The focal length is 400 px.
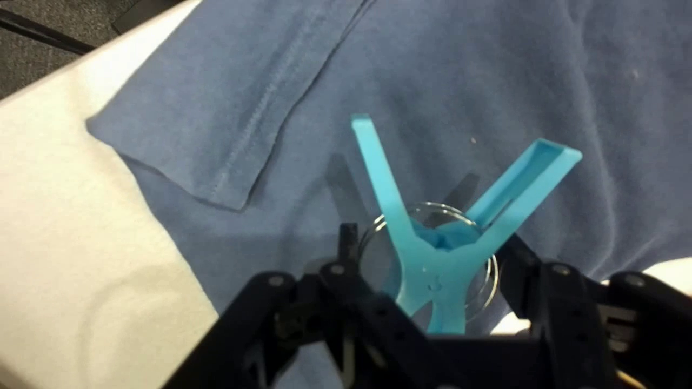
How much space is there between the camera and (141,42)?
0.625 ft

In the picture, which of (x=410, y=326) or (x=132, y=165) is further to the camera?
(x=132, y=165)

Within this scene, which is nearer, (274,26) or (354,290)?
(354,290)

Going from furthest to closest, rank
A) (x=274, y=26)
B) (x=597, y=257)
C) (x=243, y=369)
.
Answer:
(x=597, y=257) → (x=274, y=26) → (x=243, y=369)

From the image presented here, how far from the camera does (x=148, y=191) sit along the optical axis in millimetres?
213

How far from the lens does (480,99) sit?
0.20 meters

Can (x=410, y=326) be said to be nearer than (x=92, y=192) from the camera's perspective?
Yes

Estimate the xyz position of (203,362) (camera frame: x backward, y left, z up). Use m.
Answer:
(-0.086, 0.031, -0.036)

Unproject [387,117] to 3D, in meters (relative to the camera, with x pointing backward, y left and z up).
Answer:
(-0.201, -0.021, 0.040)

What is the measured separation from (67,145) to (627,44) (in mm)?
288

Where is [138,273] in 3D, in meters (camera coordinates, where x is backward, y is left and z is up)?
(-0.230, 0.121, -0.046)

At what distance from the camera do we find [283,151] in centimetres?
20.5

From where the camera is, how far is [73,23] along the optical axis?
0.83 metres

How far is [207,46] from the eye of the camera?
0.574 ft

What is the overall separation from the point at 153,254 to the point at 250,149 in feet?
0.30

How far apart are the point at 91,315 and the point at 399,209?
206mm

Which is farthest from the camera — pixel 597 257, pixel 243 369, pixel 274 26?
pixel 597 257

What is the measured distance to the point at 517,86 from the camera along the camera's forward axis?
7.89 inches

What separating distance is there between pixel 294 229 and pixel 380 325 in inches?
5.27

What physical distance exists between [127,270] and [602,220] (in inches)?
10.69

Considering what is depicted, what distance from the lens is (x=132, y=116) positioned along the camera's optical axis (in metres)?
0.18

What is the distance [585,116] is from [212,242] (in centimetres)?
21.1

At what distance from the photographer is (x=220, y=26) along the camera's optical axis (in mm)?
175
